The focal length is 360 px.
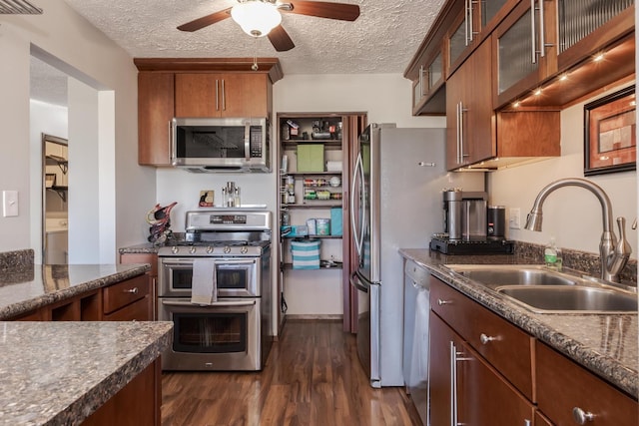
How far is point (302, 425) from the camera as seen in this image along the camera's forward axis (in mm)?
1950

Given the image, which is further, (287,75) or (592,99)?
(287,75)

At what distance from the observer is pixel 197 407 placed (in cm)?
214

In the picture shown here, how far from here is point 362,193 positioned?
2621mm

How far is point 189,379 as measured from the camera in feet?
8.24

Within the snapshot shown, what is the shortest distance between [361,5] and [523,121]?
120 centimetres

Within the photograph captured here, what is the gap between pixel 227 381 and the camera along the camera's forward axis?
2.48 meters

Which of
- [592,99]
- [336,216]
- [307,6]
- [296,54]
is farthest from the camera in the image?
[336,216]

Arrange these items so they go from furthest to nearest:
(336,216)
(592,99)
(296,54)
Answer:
(336,216) → (296,54) → (592,99)

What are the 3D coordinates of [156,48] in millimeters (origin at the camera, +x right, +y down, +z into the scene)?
(-1242, -1253, 2744)

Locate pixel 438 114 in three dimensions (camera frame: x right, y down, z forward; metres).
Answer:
(0.99, -0.82, 3.01)

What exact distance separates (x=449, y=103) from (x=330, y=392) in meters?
1.95

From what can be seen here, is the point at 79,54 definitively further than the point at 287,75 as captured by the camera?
No

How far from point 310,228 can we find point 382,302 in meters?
1.41

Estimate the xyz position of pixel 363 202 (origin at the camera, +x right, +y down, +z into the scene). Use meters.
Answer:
(0.32, -0.08, 2.59)

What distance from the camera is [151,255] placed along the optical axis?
2674 millimetres

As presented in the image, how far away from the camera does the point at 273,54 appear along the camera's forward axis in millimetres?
2873

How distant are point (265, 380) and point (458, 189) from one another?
5.99 ft

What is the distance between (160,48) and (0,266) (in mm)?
1868

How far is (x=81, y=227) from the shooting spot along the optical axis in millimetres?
2688

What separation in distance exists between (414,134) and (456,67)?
17.9 inches

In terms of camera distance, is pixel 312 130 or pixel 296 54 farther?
pixel 312 130

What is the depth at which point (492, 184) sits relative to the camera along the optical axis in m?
2.41
